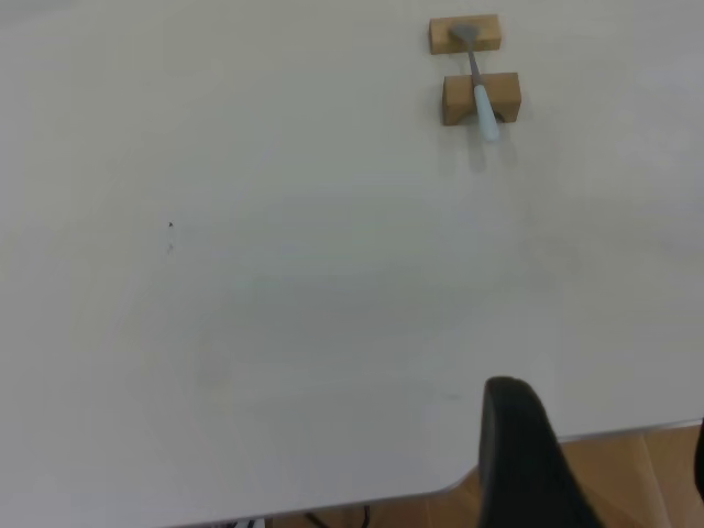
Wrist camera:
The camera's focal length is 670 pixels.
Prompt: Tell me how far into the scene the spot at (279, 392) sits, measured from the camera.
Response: 492 millimetres

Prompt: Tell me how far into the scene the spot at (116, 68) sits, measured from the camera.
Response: 635 millimetres

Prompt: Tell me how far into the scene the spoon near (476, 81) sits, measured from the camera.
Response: 575 millimetres

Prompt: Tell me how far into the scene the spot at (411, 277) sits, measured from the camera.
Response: 526 millimetres

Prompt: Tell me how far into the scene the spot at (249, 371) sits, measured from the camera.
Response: 500 millimetres

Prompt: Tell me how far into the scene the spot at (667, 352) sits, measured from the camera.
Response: 489 millimetres

